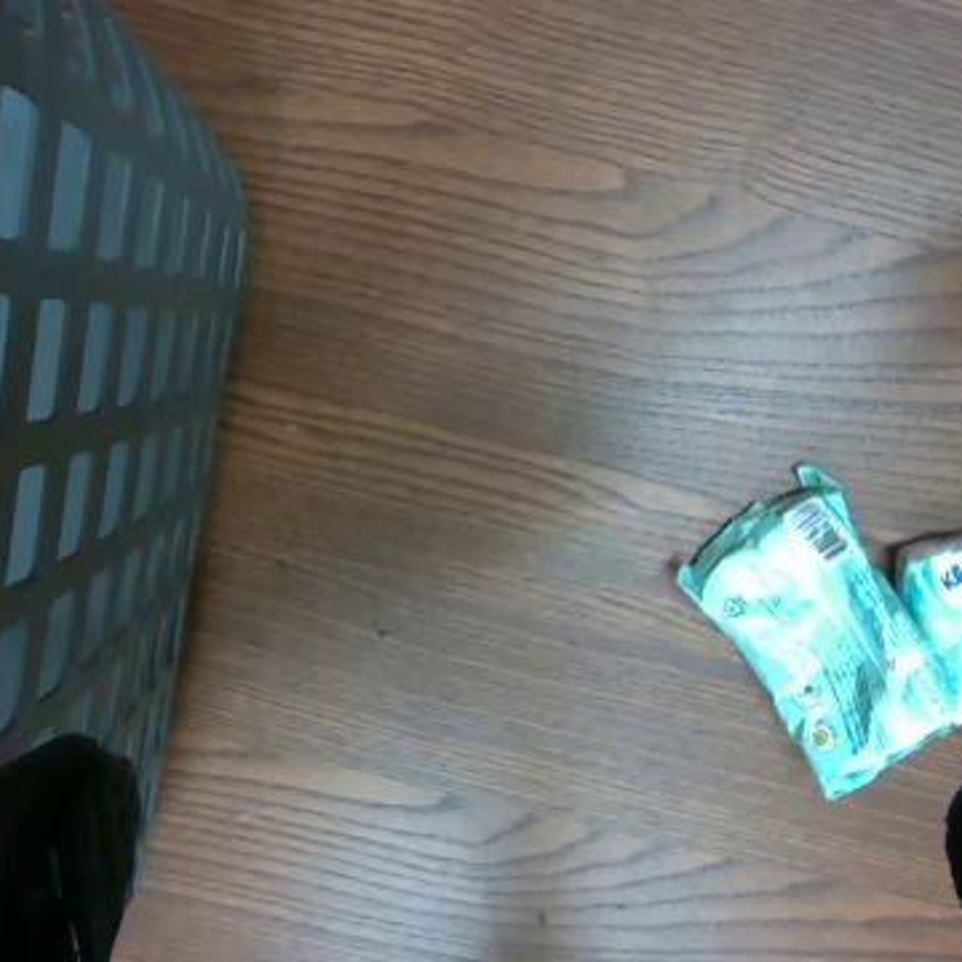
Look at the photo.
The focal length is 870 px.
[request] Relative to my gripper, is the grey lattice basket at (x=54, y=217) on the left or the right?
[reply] left
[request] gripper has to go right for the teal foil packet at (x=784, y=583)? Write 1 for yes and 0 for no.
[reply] 1
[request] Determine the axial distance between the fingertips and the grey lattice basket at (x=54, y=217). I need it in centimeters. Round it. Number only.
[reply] 11
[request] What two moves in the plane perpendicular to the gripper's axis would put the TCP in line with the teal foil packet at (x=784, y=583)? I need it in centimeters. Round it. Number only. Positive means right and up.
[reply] [10, -12]
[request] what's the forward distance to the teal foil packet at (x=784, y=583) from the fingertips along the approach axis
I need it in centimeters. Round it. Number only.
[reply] 23
